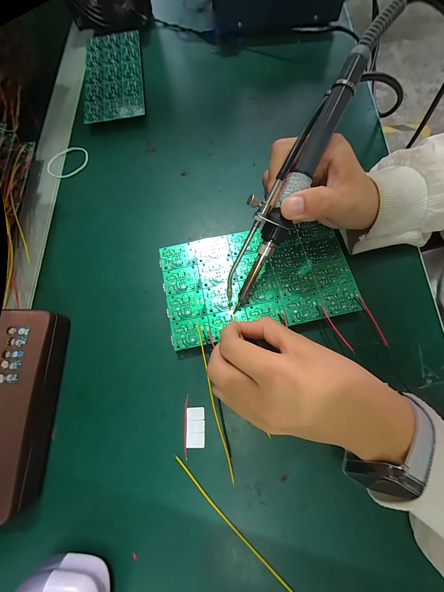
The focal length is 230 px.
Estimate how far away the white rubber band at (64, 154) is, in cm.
28.5
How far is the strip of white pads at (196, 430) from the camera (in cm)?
19.3
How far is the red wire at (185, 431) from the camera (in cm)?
19.3
